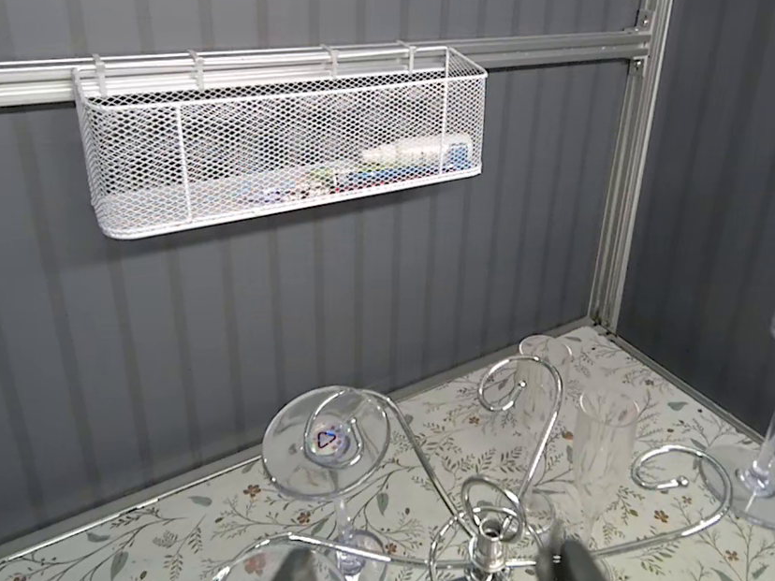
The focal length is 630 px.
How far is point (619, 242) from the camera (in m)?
1.08
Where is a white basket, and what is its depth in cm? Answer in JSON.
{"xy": [253, 141], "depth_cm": 55.3}
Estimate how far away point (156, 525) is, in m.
0.70
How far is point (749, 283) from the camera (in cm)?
90.6
